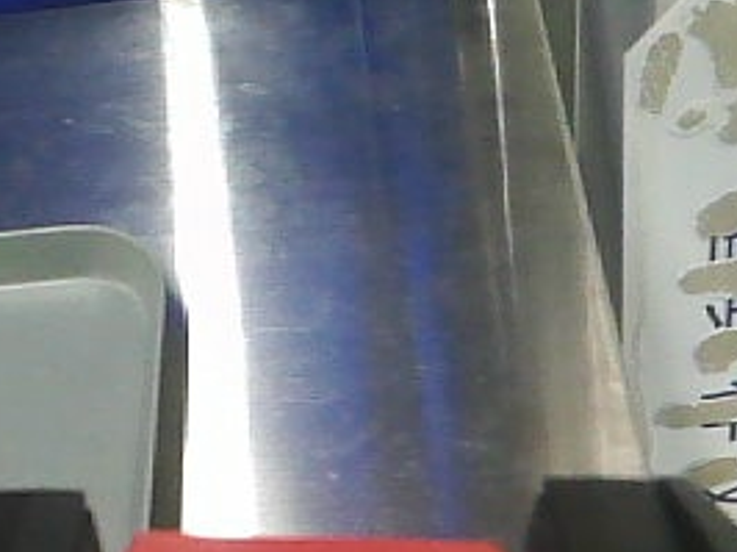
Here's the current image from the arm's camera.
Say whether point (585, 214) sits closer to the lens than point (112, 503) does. no
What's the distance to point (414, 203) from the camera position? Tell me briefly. It's 45.7 cm away.
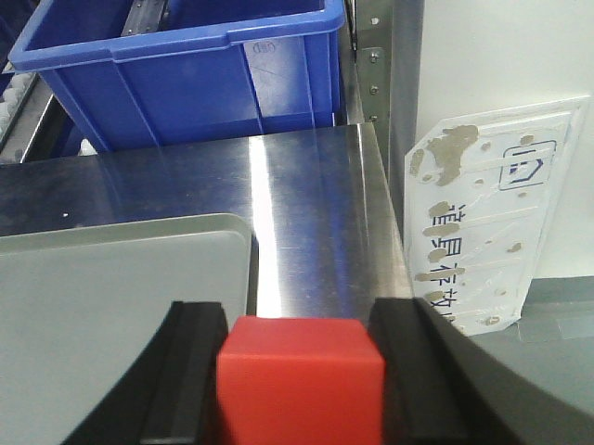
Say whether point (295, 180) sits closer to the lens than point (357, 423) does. no
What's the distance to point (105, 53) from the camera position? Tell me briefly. It's 46.7 cm away.
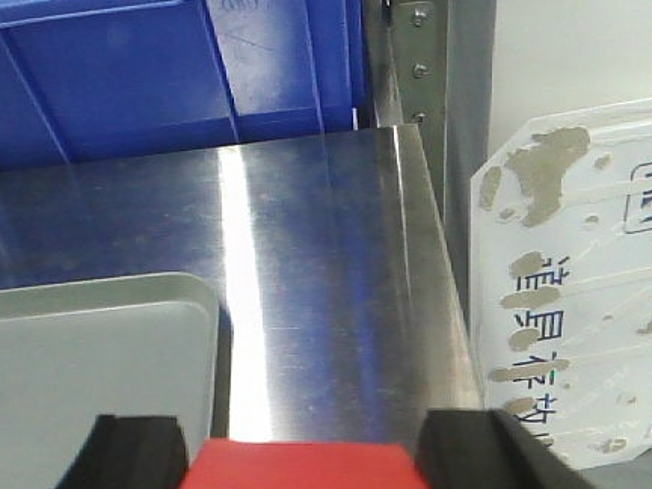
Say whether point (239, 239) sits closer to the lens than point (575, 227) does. yes
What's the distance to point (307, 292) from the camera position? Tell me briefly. It's 44.2 cm away.
